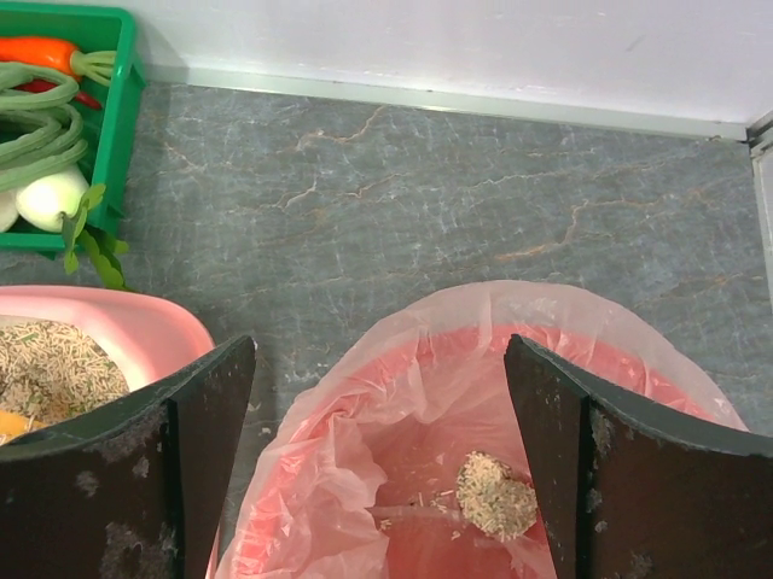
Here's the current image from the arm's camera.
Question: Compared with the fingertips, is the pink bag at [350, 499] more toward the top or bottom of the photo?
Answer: Bottom

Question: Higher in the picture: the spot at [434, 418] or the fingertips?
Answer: The fingertips

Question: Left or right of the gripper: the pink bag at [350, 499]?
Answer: Left

